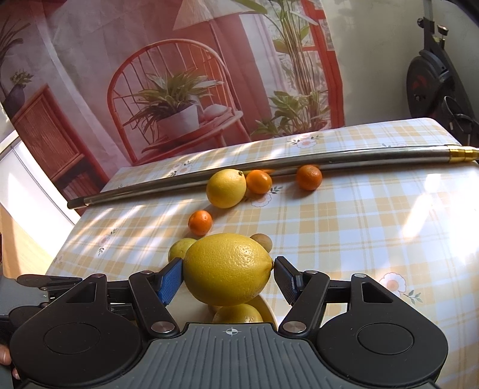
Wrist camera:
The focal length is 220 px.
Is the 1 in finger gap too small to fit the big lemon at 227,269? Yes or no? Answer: yes
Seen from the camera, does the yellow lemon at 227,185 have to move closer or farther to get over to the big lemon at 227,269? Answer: closer
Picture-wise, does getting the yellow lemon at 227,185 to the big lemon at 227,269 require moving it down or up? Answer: down
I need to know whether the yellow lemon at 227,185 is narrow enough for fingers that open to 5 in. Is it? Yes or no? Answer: yes
